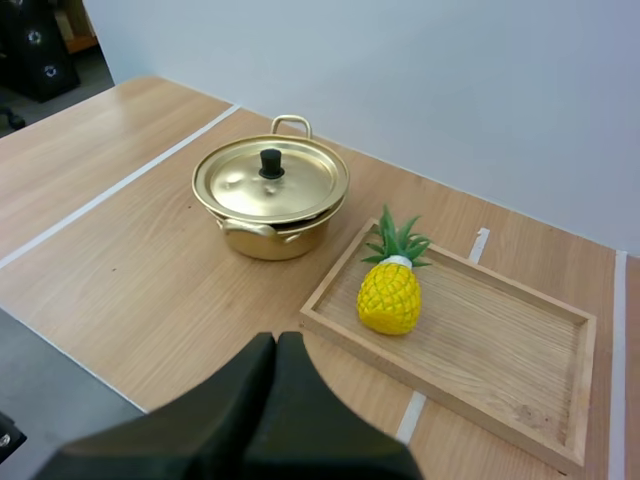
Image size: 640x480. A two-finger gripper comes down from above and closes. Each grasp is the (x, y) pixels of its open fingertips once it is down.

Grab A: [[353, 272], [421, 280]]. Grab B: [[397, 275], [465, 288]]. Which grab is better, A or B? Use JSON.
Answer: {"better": "A", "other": "finger_hits_object"}

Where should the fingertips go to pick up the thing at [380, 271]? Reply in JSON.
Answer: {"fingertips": [[364, 268], [419, 280]]}

